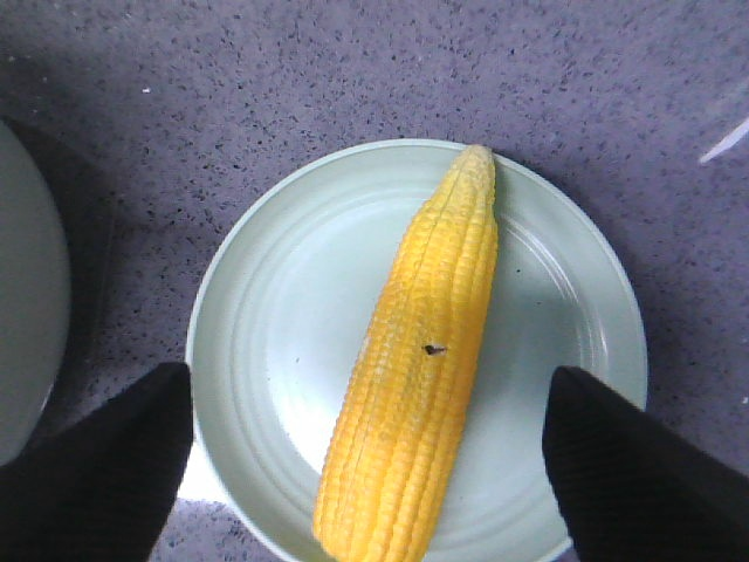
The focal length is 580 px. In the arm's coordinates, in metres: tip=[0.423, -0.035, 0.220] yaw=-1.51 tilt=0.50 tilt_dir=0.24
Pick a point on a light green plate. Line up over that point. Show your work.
Light green plate: at (289, 289)
Spot straight below the gripper: (395, 374)
Offset right in the image ≈ -0.052 m
Offset up in the image ≈ 0.035 m
Image right, in the arm's axes = (cos(yaw), sin(yaw)) = (cos(-1.51), sin(-1.51)) = (0.061, -0.998)
Image up, in the arm's axes = (-sin(yaw), cos(yaw)) = (0.998, 0.061)
Move = offset right * image right + offset up * image up = -0.052 * (0.061, -0.998) + 0.035 * (0.998, 0.061) = (0.032, 0.054) m
Goal = tip + move = (0.423, -0.035) + (0.032, 0.054) = (0.455, 0.019) m
Distance to move = sqrt(0.032^2 + 0.054^2) = 0.063 m
Lined up already (within 0.02 m)? 0.063 >= 0.02, so no
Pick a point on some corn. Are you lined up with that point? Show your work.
Corn: at (402, 420)
Spot straight below the gripper: (395, 374)
Offset right in the image ≈ 0.003 m
Offset up in the image ≈ -0.017 m
Image right, in the arm's axes = (cos(yaw), sin(yaw)) = (cos(-1.51), sin(-1.51)) = (0.061, -0.998)
Image up, in the arm's axes = (-sin(yaw), cos(yaw)) = (0.998, 0.061)
Move = offset right * image right + offset up * image up = 0.003 * (0.061, -0.998) + (-0.017) * (0.998, 0.061) = (-0.017, -0.004) m
Goal = tip + move = (0.423, -0.035) + (-0.017, -0.004) = (0.406, -0.039) m
Distance to move = sqrt((-0.017)^2 + (-0.004)^2) = 0.017 m
Lined up (within 0.02 m)? 0.017 < 0.02, so yes
